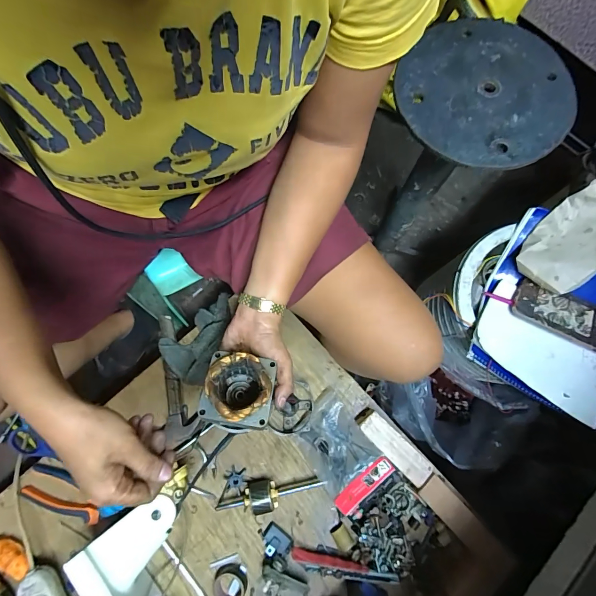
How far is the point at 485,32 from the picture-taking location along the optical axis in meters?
0.431

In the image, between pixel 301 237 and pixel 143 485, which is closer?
pixel 143 485

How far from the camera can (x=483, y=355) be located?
0.530 metres

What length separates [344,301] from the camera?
0.411 m

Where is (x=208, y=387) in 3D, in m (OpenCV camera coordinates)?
(-0.093, 0.093, 0.354)

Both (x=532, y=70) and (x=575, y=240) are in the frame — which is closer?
(x=532, y=70)

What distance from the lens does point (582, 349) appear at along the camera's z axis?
542 mm

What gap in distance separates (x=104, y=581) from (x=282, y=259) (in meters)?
0.465

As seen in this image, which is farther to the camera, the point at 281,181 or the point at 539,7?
the point at 539,7

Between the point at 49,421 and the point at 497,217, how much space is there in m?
1.282

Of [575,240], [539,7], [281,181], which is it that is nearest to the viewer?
[281,181]

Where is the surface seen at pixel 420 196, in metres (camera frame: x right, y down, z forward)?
(0.224, -0.185, 0.620)

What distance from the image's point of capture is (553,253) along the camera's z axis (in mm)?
550

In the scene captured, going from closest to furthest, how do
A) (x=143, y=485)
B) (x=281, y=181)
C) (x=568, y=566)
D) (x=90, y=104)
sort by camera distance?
(x=90, y=104)
(x=143, y=485)
(x=281, y=181)
(x=568, y=566)

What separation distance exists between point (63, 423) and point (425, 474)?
18.68 inches

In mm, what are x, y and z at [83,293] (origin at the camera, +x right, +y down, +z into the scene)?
(-301, -6, 476)

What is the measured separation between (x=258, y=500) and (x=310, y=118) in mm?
506

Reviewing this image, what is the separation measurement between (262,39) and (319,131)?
0.149 m

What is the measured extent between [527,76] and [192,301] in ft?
2.735

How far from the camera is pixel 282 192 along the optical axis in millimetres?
383

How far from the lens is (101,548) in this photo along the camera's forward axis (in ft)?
1.459

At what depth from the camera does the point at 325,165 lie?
0.364m

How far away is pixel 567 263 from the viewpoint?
53.8cm
